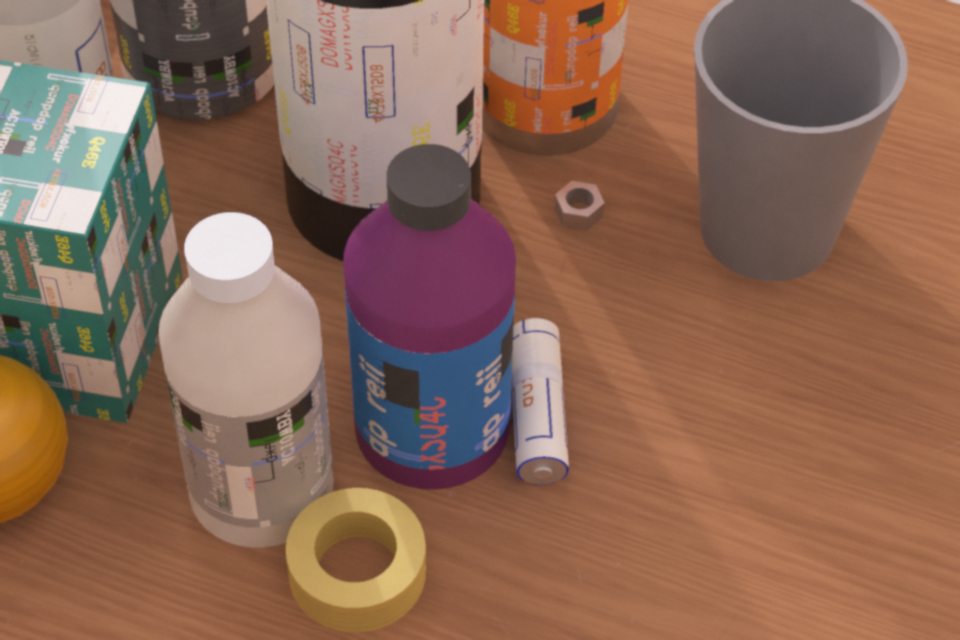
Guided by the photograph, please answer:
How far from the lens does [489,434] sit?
31.65 inches

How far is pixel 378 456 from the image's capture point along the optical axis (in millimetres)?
813

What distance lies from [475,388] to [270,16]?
17.3cm

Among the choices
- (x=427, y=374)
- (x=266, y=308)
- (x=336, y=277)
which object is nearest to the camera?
(x=266, y=308)

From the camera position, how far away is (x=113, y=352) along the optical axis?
0.799m

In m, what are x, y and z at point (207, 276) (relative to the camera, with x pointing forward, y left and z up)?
(0.690, 0.093, 0.015)

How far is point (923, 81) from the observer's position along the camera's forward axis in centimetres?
96.2

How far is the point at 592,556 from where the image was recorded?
2.622 ft

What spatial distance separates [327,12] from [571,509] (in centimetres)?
22.0

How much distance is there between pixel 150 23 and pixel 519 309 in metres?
0.206

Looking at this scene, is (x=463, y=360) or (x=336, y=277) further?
(x=336, y=277)

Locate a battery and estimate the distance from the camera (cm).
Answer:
[538, 403], 81.9 cm

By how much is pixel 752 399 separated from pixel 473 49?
0.187 metres

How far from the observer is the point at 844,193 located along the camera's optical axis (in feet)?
2.758

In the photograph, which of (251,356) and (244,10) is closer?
(251,356)

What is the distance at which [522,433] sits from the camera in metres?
0.814

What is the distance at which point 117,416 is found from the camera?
0.832 m

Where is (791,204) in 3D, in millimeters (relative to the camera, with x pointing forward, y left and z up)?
(835, -129, 48)
